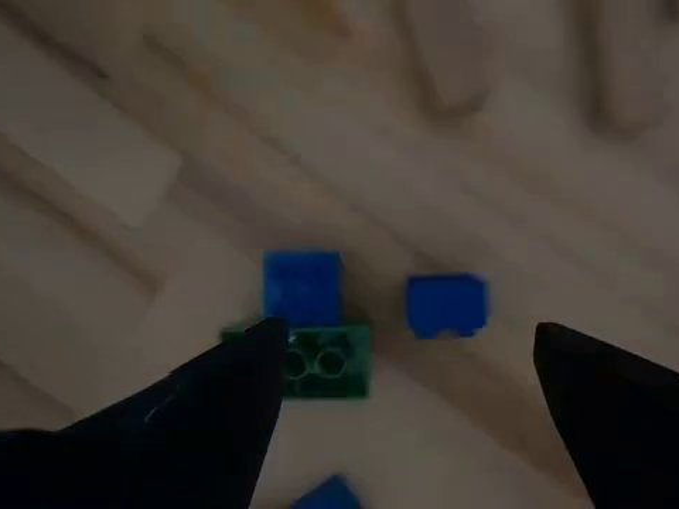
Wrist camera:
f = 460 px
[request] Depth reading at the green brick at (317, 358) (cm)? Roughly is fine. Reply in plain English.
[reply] Somewhere near 20 cm.
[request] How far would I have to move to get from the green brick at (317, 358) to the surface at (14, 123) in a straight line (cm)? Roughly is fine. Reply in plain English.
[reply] I get 19 cm.
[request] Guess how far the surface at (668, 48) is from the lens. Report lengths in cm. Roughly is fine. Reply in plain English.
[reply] Depth: 20 cm.
